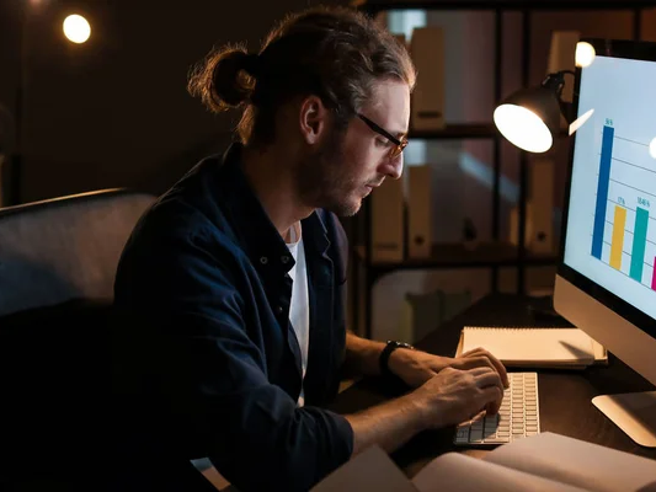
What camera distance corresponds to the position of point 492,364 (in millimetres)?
1399

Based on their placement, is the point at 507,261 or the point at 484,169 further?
the point at 484,169

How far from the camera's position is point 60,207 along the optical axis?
1392mm

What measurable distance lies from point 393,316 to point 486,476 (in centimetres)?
328

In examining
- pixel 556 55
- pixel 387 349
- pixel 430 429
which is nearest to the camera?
pixel 430 429

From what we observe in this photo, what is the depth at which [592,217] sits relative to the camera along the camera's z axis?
55.6 inches

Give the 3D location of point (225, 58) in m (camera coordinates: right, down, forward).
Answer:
(-0.16, -0.30, 1.45)

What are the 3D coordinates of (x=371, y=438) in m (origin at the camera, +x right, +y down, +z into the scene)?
(0.06, 0.25, 1.20)

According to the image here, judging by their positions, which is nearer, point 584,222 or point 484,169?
point 584,222

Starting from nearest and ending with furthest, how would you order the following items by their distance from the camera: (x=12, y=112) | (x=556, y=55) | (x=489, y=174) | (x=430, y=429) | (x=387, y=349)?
(x=430, y=429) < (x=387, y=349) < (x=556, y=55) < (x=12, y=112) < (x=489, y=174)

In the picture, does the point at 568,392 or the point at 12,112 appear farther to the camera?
the point at 12,112

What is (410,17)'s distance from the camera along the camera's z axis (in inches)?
397

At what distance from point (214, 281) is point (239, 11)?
6.95ft

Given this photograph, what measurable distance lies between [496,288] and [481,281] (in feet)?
4.05

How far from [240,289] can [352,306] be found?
2.20m

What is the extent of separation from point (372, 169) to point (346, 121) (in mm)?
98

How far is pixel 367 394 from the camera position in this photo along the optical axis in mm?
1460

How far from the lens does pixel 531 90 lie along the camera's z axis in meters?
1.53

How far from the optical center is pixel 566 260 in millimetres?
1518

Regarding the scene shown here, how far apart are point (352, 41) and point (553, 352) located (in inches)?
24.4

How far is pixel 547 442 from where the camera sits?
1.06 m

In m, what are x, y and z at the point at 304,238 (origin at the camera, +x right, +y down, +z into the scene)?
(-0.04, -0.01, 1.59)

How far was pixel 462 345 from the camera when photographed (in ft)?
5.23
